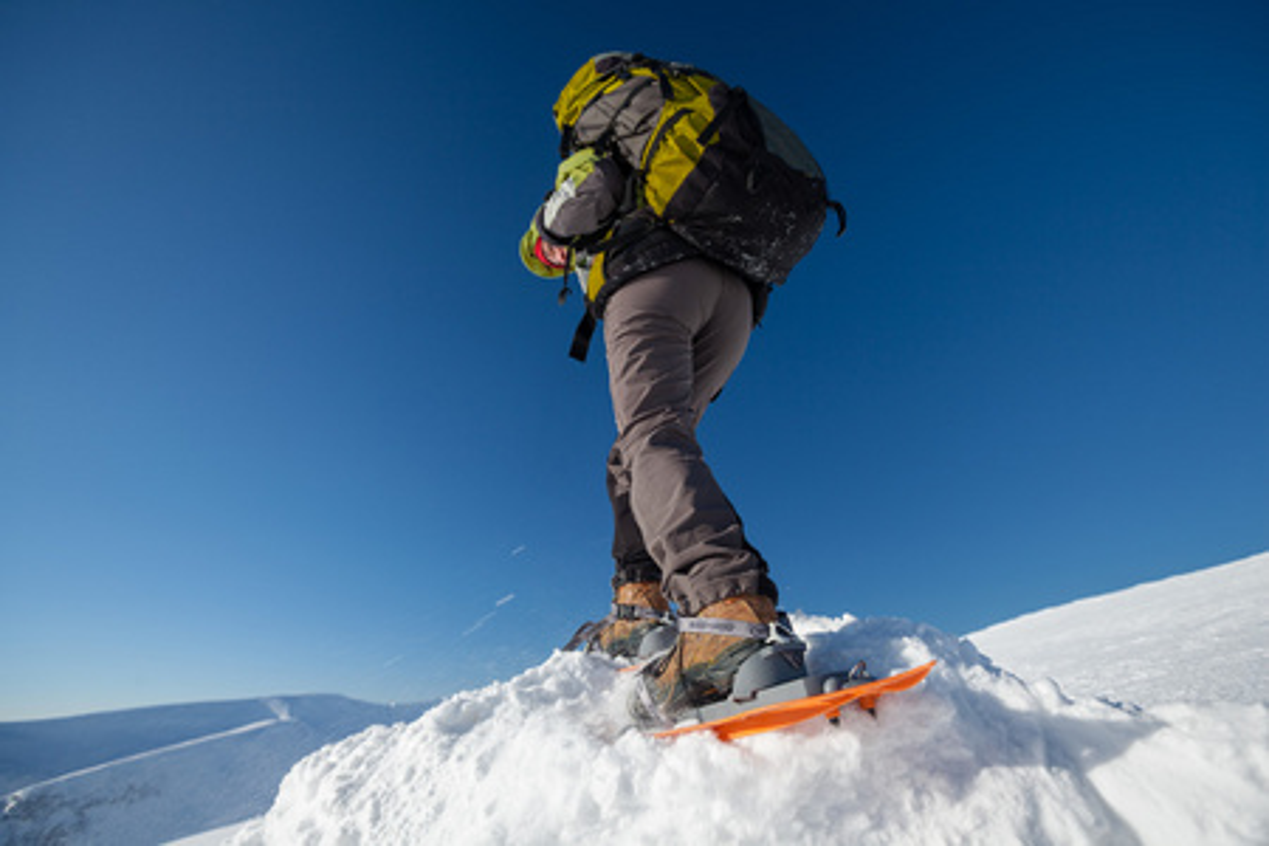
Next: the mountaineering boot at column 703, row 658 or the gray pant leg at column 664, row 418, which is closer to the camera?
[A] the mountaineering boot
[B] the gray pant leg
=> A
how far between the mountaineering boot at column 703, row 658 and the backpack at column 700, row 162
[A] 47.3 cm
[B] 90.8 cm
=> B
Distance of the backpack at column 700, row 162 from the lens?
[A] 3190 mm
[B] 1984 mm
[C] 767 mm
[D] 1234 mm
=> D
